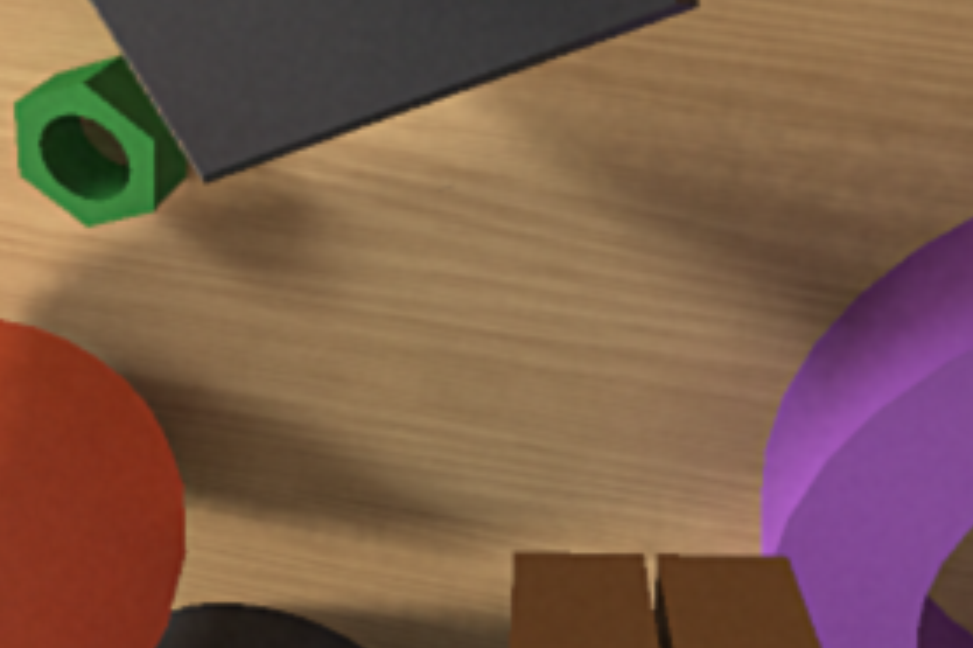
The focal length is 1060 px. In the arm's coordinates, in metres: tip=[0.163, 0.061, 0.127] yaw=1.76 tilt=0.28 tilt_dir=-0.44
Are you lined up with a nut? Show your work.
Nut: pixel (78, 159)
Spot straight below the gripper: (683, 262)
Gap right in the picture ~ -0.084 m
Gap up in the picture ~ 0.009 m
Picture right, in the arm's axes = (cos(yaw), sin(yaw)) = (cos(1.76), sin(1.76)) = (-0.188, 0.982)
Picture up, in the arm's axes = (-sin(yaw), cos(yaw)) = (-0.982, -0.188)
Move = gap right * picture right + gap up * picture up = -0.084 * (-0.188, 0.982) + 0.009 * (-0.982, -0.188) = (0.007, -0.084) m
Target = tip + move = (0.163, 0.061) + (0.007, -0.084) = (0.170, -0.023) m
Distance to move = sqrt(0.007**2 + (-0.084)**2) = 0.084 m
Lined up (within 0.02 m)? 0.084 >= 0.02, so no
